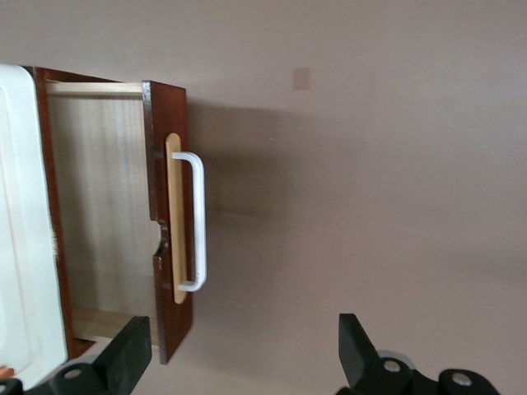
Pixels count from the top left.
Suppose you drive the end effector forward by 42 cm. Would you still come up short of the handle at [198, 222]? nope
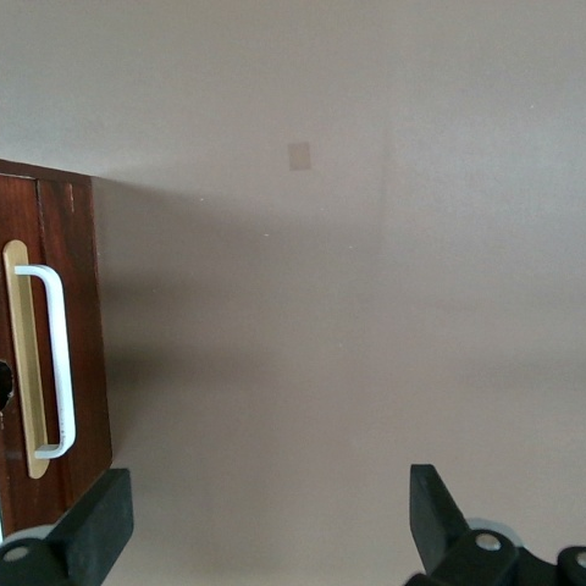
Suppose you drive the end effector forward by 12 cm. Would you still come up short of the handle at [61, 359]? yep
